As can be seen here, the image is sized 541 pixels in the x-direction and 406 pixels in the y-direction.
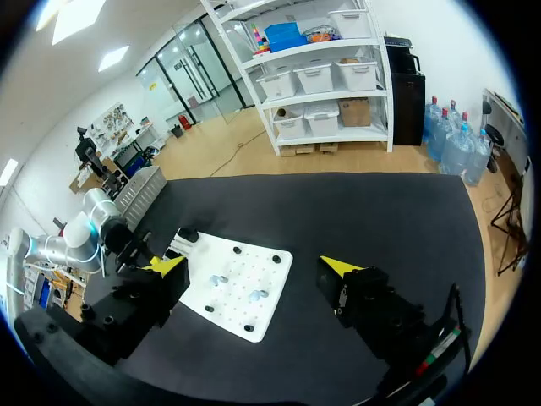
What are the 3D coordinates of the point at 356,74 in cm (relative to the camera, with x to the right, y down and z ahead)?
(66.7, -85.4, 88.2)

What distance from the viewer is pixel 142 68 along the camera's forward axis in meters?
2.764

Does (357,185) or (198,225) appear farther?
(198,225)

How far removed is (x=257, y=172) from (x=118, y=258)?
155.6 centimetres

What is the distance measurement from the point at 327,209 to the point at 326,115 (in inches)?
50.09

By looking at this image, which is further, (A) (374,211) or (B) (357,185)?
(B) (357,185)

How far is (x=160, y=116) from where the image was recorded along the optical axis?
389.7cm

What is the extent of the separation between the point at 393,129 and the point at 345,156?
1.794 feet

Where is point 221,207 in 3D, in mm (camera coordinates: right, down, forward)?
(-92, 25, 430)

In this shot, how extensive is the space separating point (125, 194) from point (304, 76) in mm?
1390

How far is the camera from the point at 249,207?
0.395m

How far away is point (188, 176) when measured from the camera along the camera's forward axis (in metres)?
2.264

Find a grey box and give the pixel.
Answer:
(139,187)

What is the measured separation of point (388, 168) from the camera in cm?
116.5

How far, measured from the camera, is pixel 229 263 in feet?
1.020

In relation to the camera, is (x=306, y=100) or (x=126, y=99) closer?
(x=306, y=100)

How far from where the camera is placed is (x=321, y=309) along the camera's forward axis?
0.206 meters

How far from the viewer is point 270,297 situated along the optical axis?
24.2 cm
